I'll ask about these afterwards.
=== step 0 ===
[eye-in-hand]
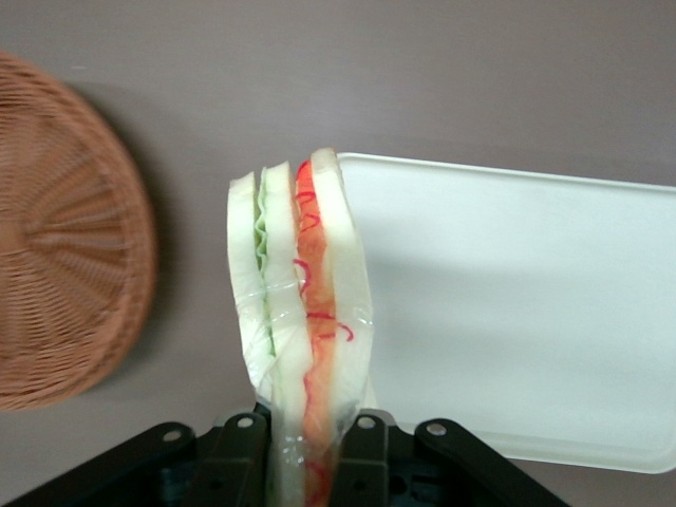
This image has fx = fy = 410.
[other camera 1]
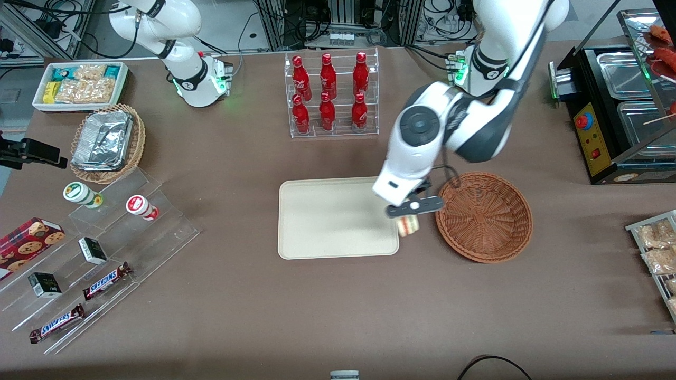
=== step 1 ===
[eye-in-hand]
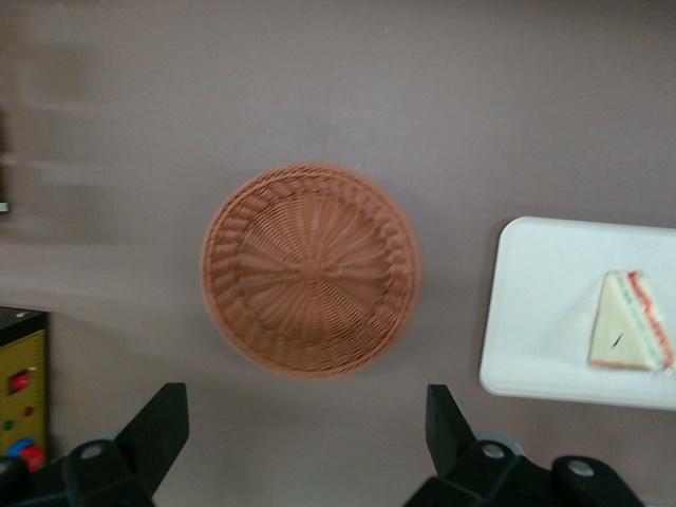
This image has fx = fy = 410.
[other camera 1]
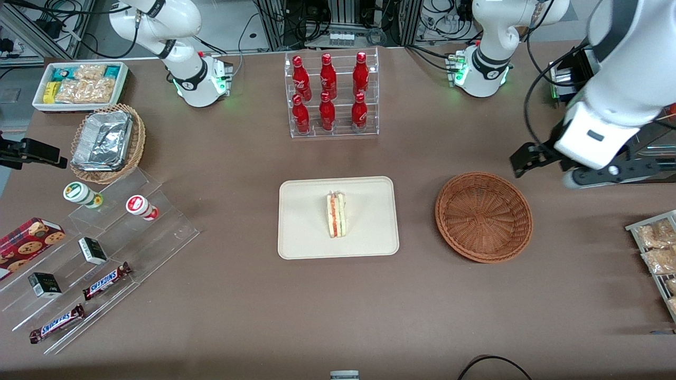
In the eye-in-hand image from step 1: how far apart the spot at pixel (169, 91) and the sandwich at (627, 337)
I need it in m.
Looks like 0.751 meters.
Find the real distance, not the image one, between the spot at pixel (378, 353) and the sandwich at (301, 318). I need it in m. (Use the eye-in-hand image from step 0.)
Around 0.258 meters, point to point.
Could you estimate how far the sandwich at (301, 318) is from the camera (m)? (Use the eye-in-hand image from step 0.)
That's 0.138 meters.
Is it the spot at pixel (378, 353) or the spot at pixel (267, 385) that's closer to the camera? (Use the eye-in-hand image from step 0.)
The spot at pixel (267, 385) is the nearer one.
